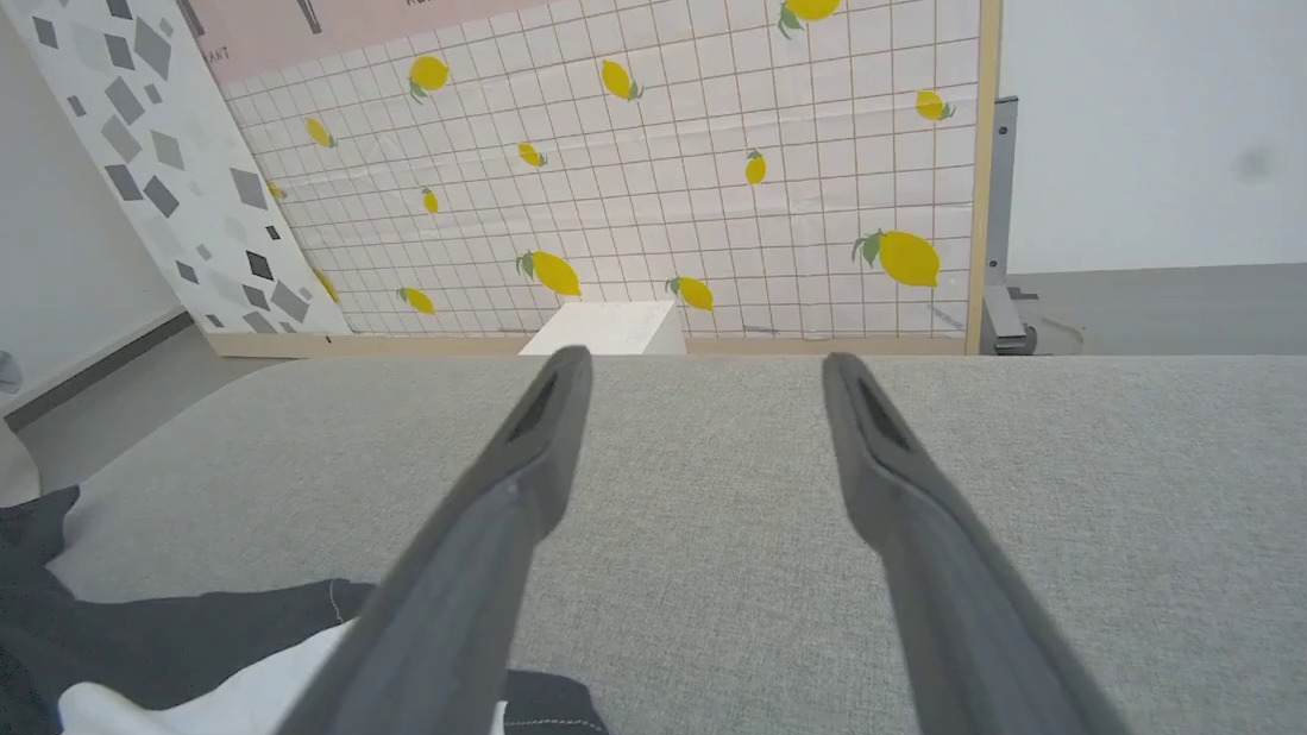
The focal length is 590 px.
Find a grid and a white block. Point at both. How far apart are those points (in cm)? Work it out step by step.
Grid: pixel (640, 205), depth ≈ 92.1 cm
White block: pixel (614, 327), depth ≈ 95.8 cm
Gap across the image ≈ 19.8 cm
Depth gap = 95.8 - 92.1 = 3.7 cm
Distance = √(gap across the image² + depth gap²) = √(19.8² + 3.7²) = 20.1 cm
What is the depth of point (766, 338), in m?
0.977
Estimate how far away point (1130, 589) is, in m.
0.215
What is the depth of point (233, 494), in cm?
38.8
